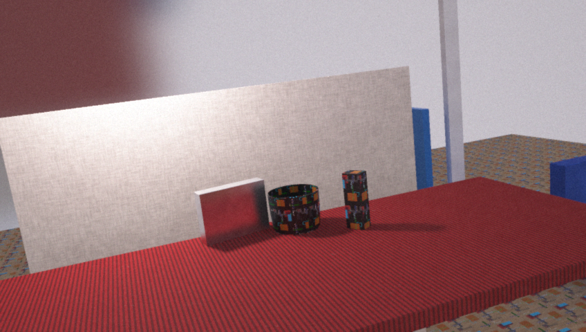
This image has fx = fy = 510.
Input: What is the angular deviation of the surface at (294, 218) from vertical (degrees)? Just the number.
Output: 3
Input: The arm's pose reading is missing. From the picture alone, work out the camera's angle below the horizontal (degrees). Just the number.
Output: 12
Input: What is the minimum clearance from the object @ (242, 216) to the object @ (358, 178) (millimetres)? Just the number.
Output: 182
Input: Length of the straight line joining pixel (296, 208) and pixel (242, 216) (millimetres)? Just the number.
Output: 130
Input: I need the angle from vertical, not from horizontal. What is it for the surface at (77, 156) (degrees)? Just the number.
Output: 0
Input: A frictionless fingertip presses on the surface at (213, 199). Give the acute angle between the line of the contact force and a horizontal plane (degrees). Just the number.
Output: 0
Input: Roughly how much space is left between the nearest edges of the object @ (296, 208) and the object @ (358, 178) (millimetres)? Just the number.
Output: 61
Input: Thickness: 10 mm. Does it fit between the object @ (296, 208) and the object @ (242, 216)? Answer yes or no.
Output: no
